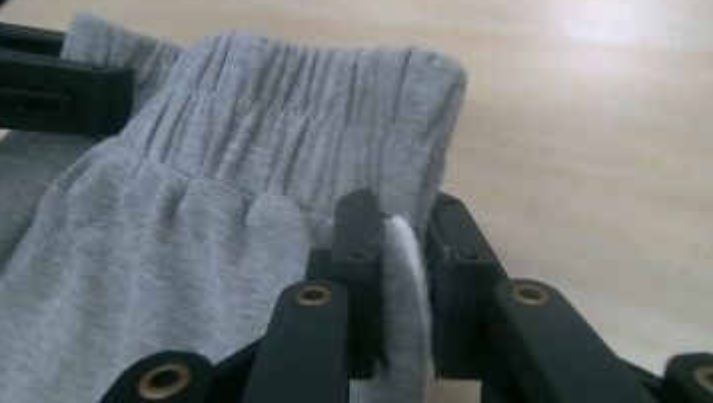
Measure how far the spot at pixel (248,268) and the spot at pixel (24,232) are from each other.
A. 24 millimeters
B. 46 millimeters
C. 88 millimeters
C.
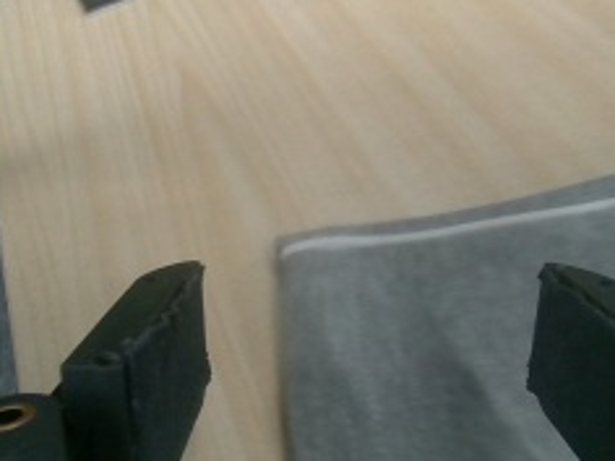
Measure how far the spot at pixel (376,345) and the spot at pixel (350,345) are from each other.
6 millimeters
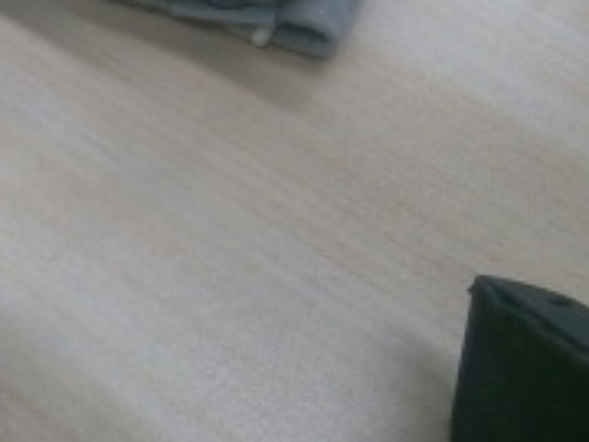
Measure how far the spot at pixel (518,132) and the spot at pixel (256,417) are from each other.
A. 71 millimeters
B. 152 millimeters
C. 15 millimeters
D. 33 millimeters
A.
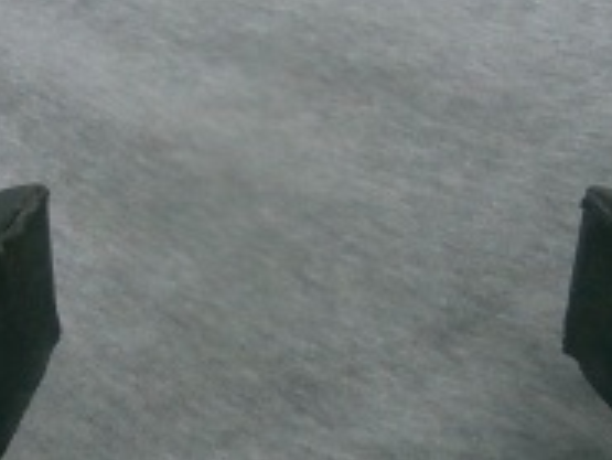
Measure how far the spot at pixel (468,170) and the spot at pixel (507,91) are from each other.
20 millimeters
